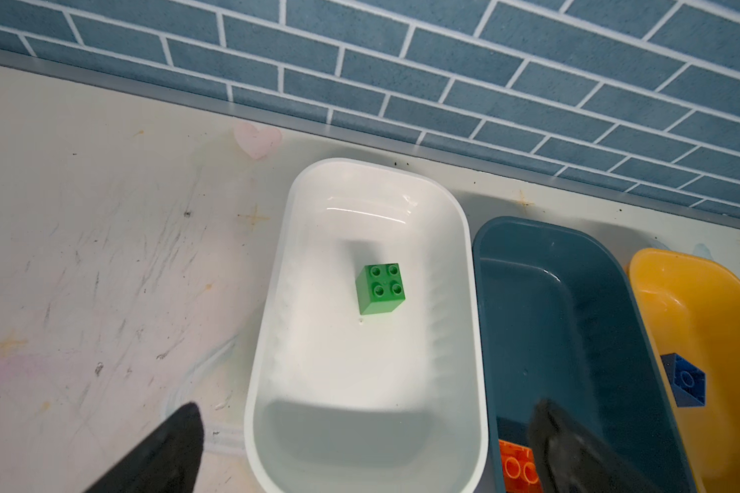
Q1. Estimate from the photo: is the white tub at (365, 409) more than 9 centimetres from the gripper's fingertips in a straight line? True or false?
A1. true

Q2. To reach the green block at (379, 284), which way would the blue block at (687, 379) need to slide across the image, right or left?
A2. left

Q3. To head to the green block at (379, 284), should the white tub at (365, 409) move down or up in the image?
A3. up

Q4. In the image, going from the green block at (379, 284) to the blue block at (687, 379), is the direction up or down?
A4. down

